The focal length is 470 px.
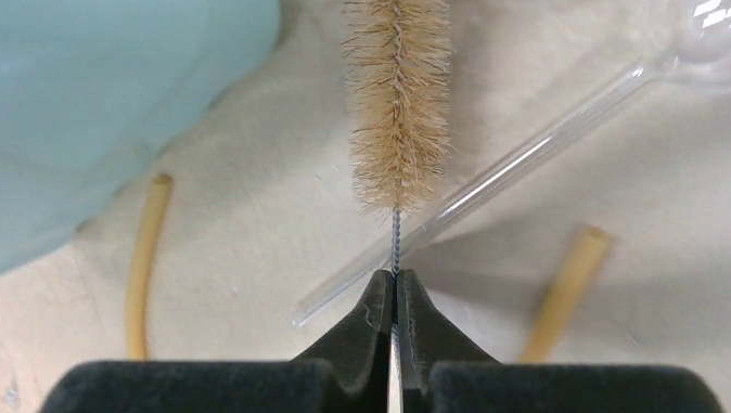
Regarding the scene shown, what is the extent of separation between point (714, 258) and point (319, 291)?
122 millimetres

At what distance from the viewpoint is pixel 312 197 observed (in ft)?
0.532

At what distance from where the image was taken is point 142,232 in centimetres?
20.3

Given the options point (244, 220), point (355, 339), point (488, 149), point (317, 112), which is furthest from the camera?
point (244, 220)

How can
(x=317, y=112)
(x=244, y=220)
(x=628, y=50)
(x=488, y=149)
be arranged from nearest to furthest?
(x=628, y=50)
(x=488, y=149)
(x=317, y=112)
(x=244, y=220)

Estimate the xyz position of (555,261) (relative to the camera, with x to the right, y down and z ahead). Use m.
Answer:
(0.055, 0.016, 0.131)

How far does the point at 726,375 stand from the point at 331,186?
127 mm

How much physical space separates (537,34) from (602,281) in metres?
0.069

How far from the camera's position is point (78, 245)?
0.737ft

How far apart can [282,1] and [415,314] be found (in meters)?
0.104

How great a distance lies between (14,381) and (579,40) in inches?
13.50

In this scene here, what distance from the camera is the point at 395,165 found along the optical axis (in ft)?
0.387

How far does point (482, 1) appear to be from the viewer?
0.124m

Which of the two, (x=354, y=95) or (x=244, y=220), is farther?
(x=244, y=220)

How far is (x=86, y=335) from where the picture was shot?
0.791ft

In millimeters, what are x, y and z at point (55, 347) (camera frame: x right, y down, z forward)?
(-164, 75, 256)

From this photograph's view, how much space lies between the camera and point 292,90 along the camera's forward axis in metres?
0.156

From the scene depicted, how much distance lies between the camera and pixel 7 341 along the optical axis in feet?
0.906

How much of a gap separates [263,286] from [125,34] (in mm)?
105

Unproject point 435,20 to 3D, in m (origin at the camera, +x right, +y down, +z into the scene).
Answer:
(0.017, -0.045, 0.115)

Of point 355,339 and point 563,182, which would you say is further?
point 563,182

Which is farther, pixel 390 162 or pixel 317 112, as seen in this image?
pixel 317 112

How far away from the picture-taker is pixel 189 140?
0.180 m
